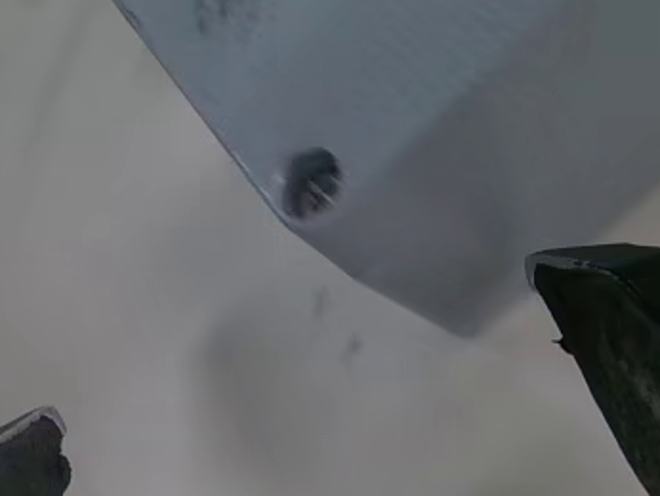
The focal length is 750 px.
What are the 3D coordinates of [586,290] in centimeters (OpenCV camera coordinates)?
(2.9, 0.5, 8.9)

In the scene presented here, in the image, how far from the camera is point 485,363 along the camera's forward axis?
0.398 ft

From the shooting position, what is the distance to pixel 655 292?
3.10 inches

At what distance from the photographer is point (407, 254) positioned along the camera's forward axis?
4.04 inches

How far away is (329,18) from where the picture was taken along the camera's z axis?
0.098m

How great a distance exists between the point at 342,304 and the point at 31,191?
8.6cm

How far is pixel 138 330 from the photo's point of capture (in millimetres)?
145

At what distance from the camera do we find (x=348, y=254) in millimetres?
98

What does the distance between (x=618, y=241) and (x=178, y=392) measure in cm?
7.8

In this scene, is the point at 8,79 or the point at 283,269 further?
the point at 8,79

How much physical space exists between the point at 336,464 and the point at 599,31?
0.073 metres

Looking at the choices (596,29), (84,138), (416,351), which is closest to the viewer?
(596,29)

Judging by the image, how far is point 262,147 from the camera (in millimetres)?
99

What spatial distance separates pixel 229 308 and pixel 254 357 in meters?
0.012

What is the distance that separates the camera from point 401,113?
0.294 feet

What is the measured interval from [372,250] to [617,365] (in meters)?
0.032

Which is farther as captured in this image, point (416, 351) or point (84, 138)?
point (84, 138)

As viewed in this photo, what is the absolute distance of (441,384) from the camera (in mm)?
122

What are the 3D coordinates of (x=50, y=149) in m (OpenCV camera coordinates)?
(-0.067, -0.024, 0.176)

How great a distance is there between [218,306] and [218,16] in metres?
0.055

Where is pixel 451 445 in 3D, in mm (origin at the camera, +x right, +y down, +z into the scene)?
(19, 31, 117)

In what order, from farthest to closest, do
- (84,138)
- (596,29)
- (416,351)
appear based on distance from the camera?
1. (84,138)
2. (416,351)
3. (596,29)
